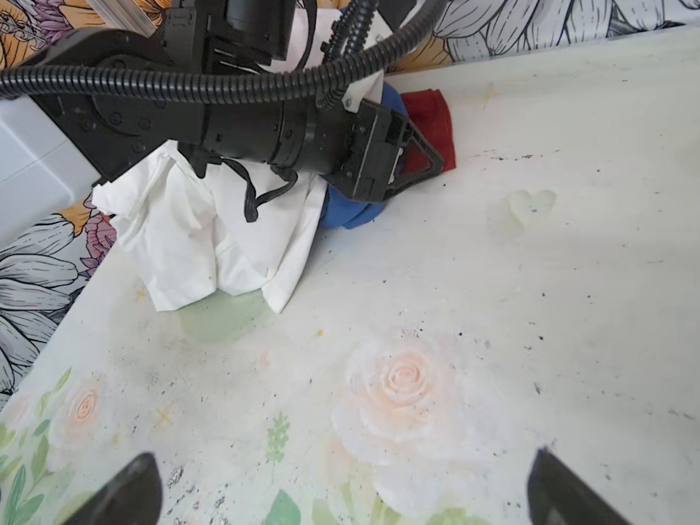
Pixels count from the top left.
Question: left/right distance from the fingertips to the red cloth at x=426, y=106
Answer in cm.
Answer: 9.4cm right.

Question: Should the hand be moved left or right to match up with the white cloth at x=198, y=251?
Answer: Left.

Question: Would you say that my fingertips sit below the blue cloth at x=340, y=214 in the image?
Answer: Yes.

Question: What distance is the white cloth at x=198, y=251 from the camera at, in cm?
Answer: About 39.8cm.

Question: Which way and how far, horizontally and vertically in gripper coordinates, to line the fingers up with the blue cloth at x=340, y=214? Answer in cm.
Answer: 0.1cm right, 6.0cm down.

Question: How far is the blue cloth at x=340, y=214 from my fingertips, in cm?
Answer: About 29.9cm.

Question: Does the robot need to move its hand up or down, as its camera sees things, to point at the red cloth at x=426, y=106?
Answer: Up.

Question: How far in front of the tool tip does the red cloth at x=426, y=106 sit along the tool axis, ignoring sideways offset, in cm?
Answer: About 37.6cm.

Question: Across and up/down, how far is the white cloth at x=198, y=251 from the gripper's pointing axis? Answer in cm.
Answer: 14.2cm left, 9.6cm down.

